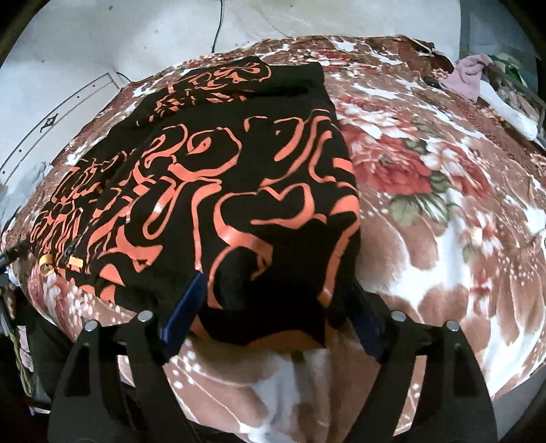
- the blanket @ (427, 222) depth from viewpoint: 15.7 cm.
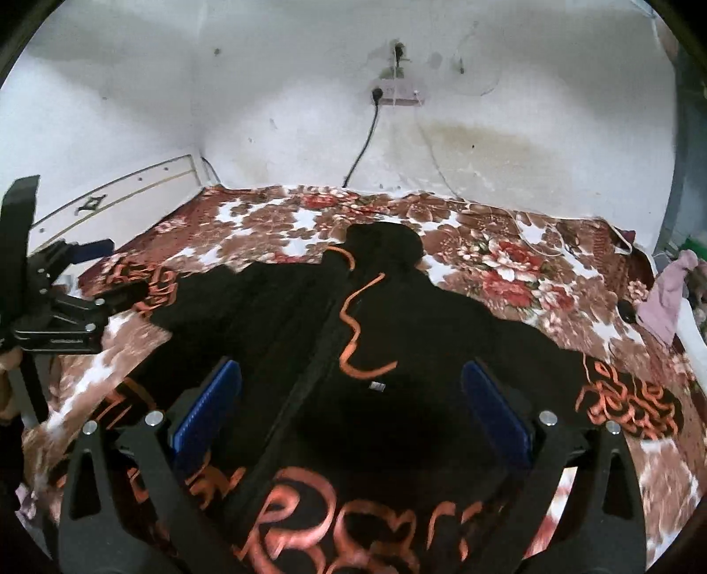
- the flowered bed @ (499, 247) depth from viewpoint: 69.9 cm.
